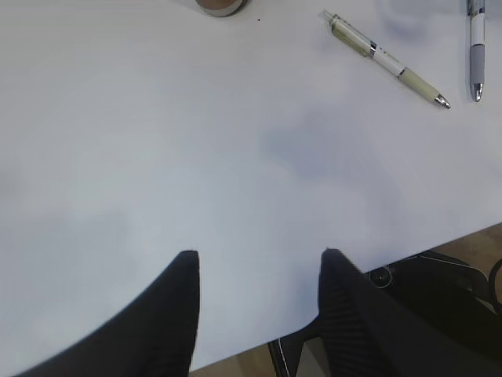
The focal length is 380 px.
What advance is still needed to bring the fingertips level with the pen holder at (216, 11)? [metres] About 0.290 metres.
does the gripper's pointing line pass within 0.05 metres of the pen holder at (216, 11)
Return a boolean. False
